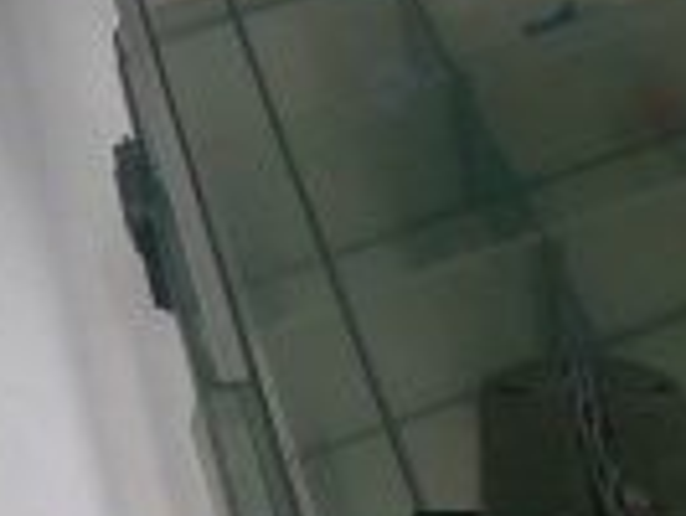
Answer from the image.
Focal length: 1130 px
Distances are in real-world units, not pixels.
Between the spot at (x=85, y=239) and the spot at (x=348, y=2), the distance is 86 mm.
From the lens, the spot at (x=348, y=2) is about 258 mm away.
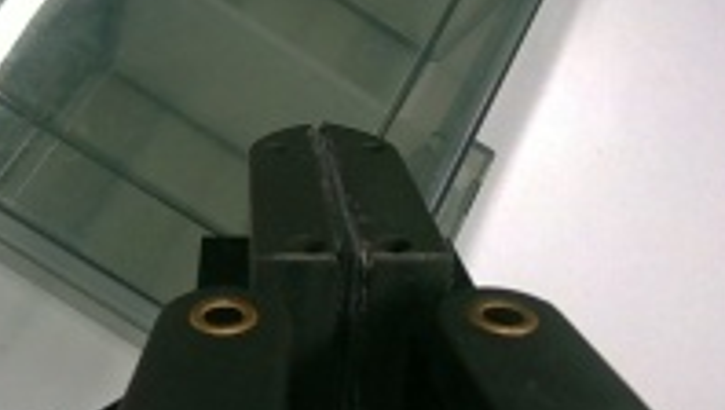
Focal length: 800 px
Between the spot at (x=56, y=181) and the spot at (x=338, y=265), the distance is 90 mm.
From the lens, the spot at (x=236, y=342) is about 72 mm away.
